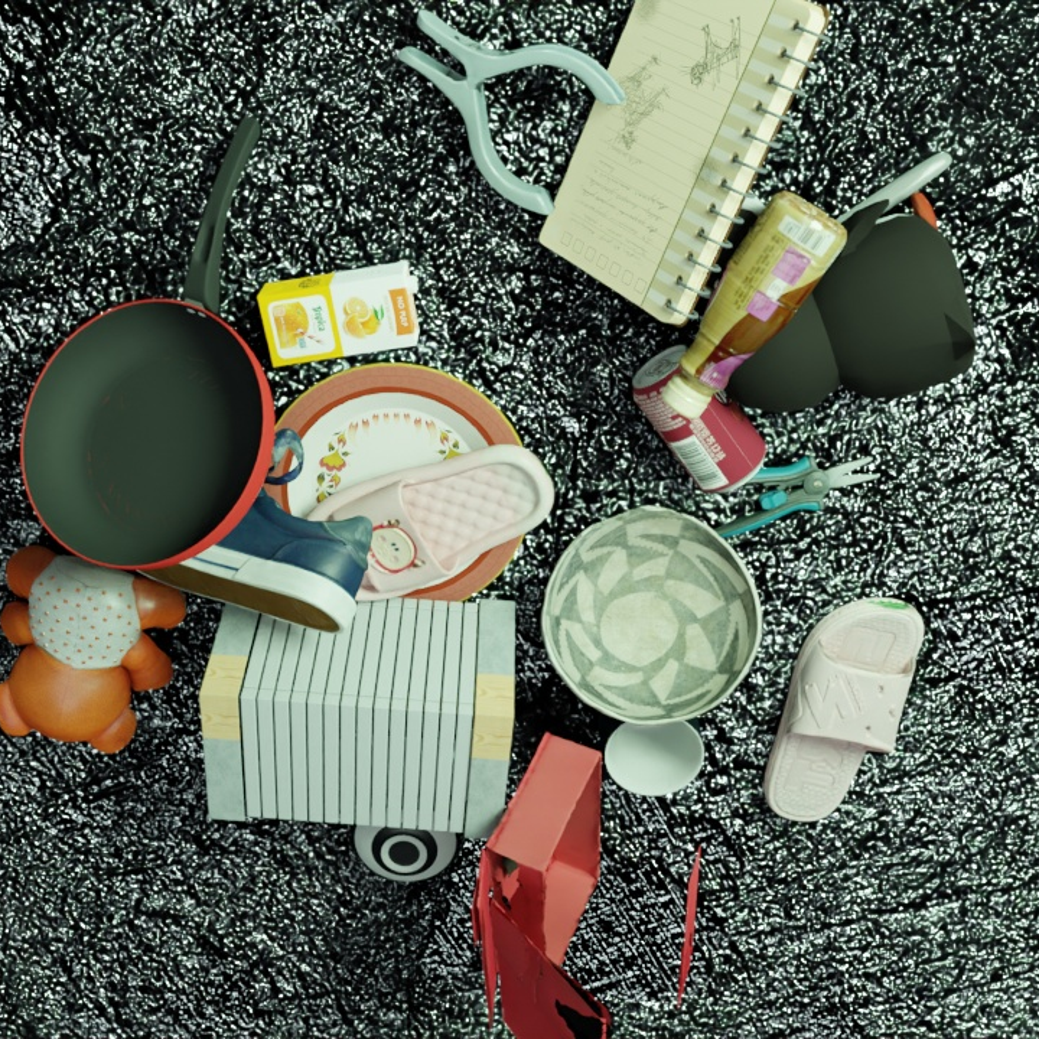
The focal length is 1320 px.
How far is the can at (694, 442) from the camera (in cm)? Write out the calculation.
Edge pixels: (651, 357), (748, 481)
Real span parallel to the image plane ≈ 12.6 cm
Apparent span = sqrt((748 - 651)^2 + (481 - 357)^2) = 157 px
Depth = focal length * real span / apparent span = 1320 * 12.6 / 157 = 105.9 cm
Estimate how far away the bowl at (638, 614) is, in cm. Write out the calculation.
Edge pixels: (540, 614), (761, 614)
Real span parallel to the image plane ≈ 18.6 cm
Apparent span = 761 - 540 = 221 px
Depth = focal length * real span / apparent span = 1320 * 18.6 / 221 = 111.1 cm
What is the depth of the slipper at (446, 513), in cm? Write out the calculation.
Edge pixels: (308, 517), (553, 485)
Real span parallel to the image plane ≈ 20.3 cm
Apparent span = sqrt((553 - 308)^2 + (517 - 485)^2) = 247 px
Depth = focal length * real span / apparent span = 1320 * 20.3 / 247 = 108.5 cm
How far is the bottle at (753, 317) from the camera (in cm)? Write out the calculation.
Edge pixels: (818, 207), (676, 412)
Real span parallel to the image plane ≈ 17.5 cm
Apparent span = sqrt((818 - 676)^2 + (412 - 207)^2) = 249 px
Depth = focal length * real span / apparent span = 1320 * 17.5 / 249 = 92.8 cm
